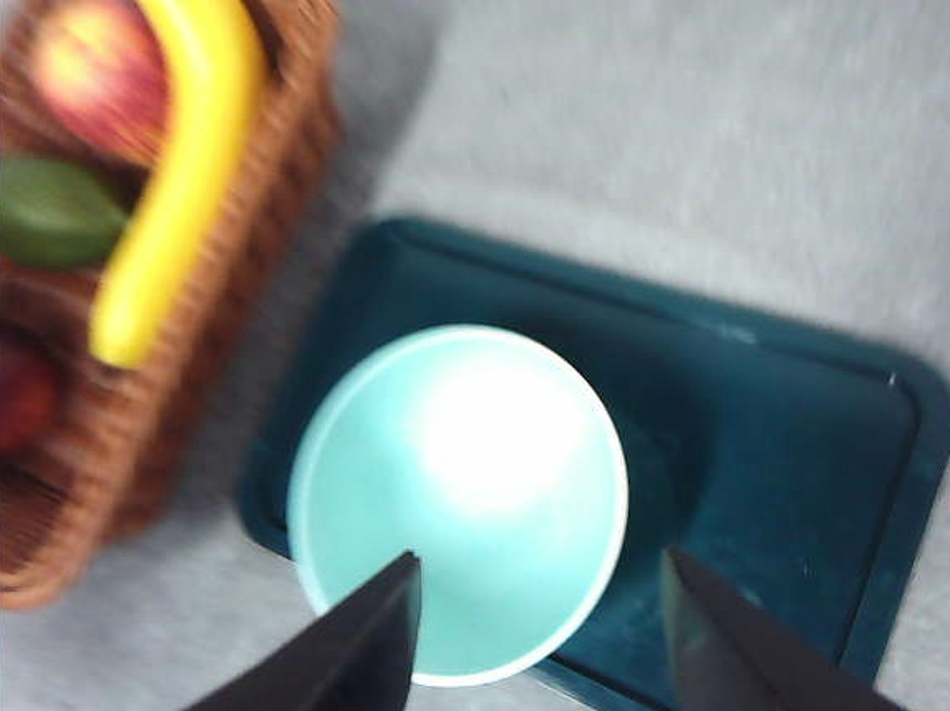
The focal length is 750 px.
Depth-wise, along the approach, the tray seen at [786, 446] lies in front of the fingers by 15 centimeters.
Depth-wise, along the approach, the teal bowl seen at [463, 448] lies in front of the fingers by 17 centimeters.
Measured sideways from the fingers, the position of the teal bowl is 3 centimeters left.
Relative to my fingers, the tray seen at [786, 446] is on my right.
